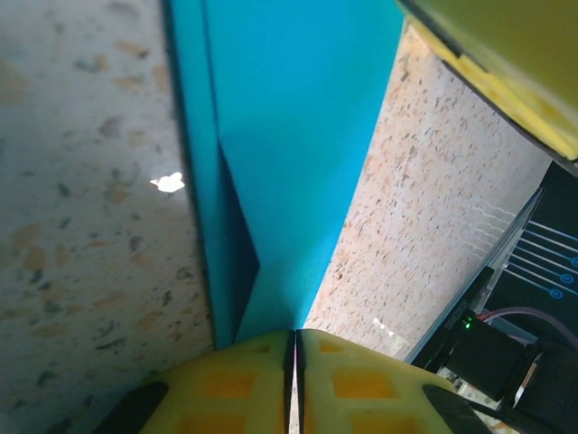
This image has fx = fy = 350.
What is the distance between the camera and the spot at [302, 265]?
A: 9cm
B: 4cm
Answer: A
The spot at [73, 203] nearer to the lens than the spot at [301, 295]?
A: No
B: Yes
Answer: B
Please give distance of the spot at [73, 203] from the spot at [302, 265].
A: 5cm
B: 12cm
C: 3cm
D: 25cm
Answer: A
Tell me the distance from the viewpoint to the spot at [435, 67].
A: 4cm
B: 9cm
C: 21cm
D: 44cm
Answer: B
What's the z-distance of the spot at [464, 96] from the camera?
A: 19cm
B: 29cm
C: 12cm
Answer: C
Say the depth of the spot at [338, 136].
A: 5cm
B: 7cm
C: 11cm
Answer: B
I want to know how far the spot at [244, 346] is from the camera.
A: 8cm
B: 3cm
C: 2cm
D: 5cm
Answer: A
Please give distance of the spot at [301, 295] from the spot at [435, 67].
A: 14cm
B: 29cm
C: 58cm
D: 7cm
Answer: D
